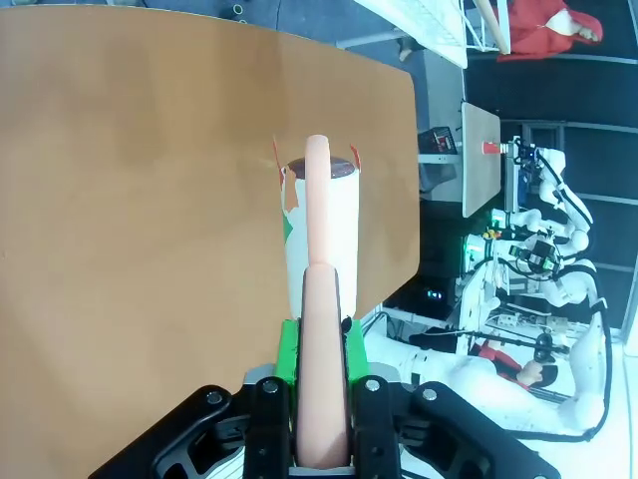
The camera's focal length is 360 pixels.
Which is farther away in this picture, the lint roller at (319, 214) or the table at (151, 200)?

table

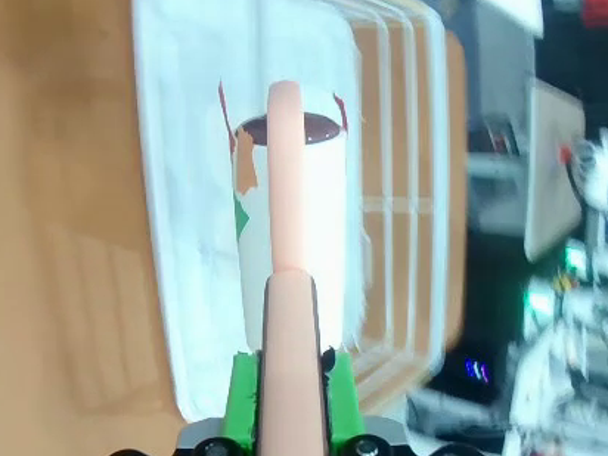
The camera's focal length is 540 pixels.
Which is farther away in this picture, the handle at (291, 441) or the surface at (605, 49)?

surface at (605, 49)

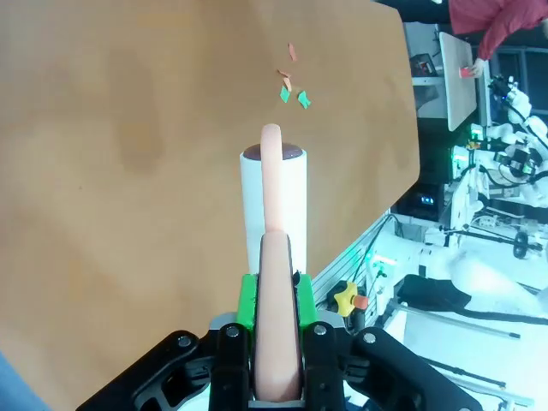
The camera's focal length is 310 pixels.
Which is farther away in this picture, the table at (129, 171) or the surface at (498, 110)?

surface at (498, 110)

